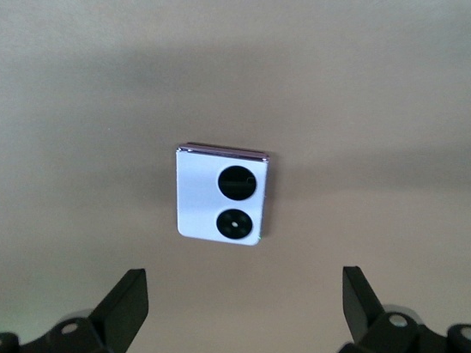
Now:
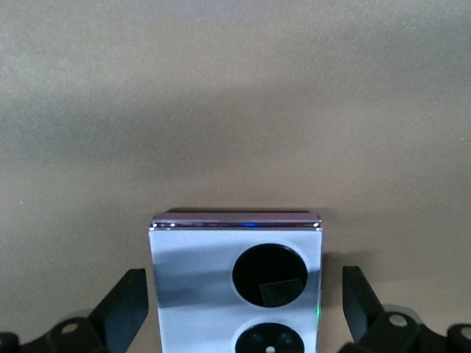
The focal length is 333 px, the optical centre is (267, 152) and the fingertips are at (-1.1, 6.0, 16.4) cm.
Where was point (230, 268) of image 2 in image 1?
[217, 177]
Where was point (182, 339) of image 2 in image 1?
[188, 211]
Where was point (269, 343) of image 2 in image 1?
[234, 220]
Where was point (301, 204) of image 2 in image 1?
[260, 148]
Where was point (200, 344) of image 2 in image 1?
[198, 215]
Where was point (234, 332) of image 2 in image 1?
[216, 212]
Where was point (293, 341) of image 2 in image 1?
[247, 220]
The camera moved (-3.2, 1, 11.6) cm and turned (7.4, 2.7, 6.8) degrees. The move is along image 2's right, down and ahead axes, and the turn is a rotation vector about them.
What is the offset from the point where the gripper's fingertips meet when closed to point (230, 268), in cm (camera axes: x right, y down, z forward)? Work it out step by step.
Match in image 1: (217, 177)
Lens distortion: small
Corrected for the turn = (217, 177) rotated by (-7.4, -2.7, -6.8) degrees = (206, 228)
Parallax in y = 228 − 268 = -40 px
Pixels from centre = 228 − 152 = 76 px
Depth = (focal length × move down − pixels from centre × move ahead) / parallax = (333 × 1 − 76 × 11.6) / (-40) = (333 − 881.6) / (-40) = -548.6 / (-40) = 13.7 cm
Right of the camera = (x − centre x) × depth / focal length = (230 − 267) × 13.7 / 333 = -1.5 cm
Down from the camera = (y − centre y) × depth / focal length = (268 − 152) × 13.7 / 333 = 4.8 cm
From the fingertips = (right, down, depth) − fingertips = (-1.5, 4.8, 13.7) − (-1.1, 6.0, 16.4) = (-0.4, -1.2, -2.7) cm
Between the fingers? maybe
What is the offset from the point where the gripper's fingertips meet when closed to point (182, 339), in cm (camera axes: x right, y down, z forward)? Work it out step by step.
Match in image 1: (188, 211)
Lens distortion: small
Corrected for the turn = (188, 211) rotated by (-7.4, -2.7, -6.8) degrees = (179, 268)
Parallax in y = 268 − 339 = -71 px
Pixels from centre = 268 − 152 = 116 px
Depth = (focal length × move down − pixels from centre × move ahead) / parallax = (333 × 1 − 116 × 11.6) / (-71) = (333 − 1345.6) / (-71) = -1012.6 / (-71) = 14.3 cm
Right of the camera = (x − centre x) × depth / focal length = (182 − 267) × 14.3 / 333 = -3.7 cm
Down from the camera = (y − centre y) × depth / focal length = (339 − 152) × 14.3 / 333 = 8.0 cm
From the fingertips = (right, down, depth) − fingertips = (-3.7, 8.0, 14.3) − (-1.1, 6.0, 16.4) = (-2.6, 2.0, -2.1) cm
Between the fingers? no
